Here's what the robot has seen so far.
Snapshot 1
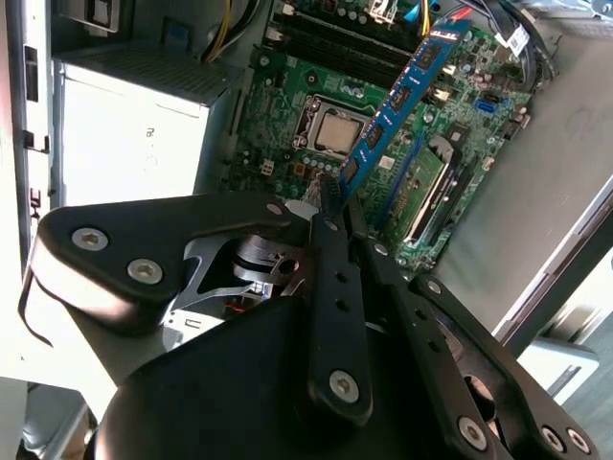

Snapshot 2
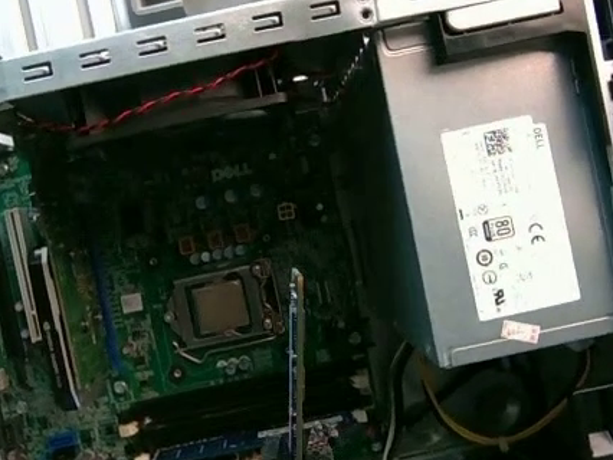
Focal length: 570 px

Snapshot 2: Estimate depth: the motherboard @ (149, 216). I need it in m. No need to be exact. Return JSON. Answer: {"result_m": 0.36}
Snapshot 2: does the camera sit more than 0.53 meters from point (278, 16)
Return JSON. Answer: {"result": false}
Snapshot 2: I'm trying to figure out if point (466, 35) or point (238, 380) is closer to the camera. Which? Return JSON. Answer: {"result": "point (466, 35)"}
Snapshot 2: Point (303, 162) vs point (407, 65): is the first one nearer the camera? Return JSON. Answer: {"result": false}
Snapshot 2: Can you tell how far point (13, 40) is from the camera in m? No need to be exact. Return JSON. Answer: {"result_m": 0.37}
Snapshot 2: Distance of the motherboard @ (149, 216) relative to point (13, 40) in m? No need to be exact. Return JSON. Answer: {"result_m": 0.15}
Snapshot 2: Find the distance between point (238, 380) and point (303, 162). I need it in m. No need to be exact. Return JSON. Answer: {"result_m": 0.15}
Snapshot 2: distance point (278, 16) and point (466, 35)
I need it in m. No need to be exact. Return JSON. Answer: {"result_m": 0.07}
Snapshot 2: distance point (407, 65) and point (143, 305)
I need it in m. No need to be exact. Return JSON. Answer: {"result_m": 0.23}
